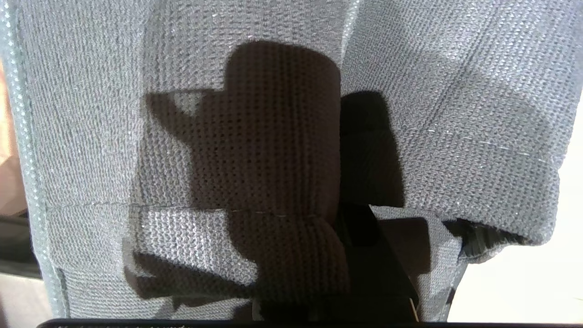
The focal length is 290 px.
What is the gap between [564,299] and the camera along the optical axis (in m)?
0.473

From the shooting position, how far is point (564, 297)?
47.2cm

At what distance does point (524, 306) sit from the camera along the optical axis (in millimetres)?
484

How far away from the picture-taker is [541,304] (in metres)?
0.480

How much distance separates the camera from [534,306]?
0.482 meters
